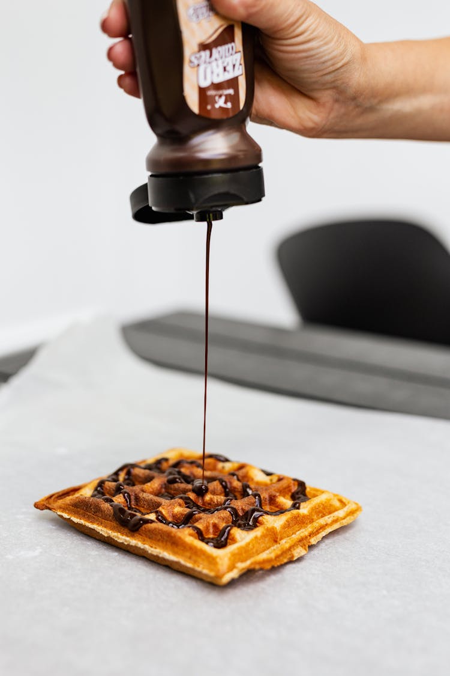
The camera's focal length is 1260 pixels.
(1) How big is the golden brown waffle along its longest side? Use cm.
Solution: 13.8 centimetres.
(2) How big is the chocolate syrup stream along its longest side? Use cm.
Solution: 11.6 centimetres.
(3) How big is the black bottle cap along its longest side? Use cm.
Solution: 5.4 centimetres.
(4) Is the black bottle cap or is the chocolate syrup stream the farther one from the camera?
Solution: The chocolate syrup stream.
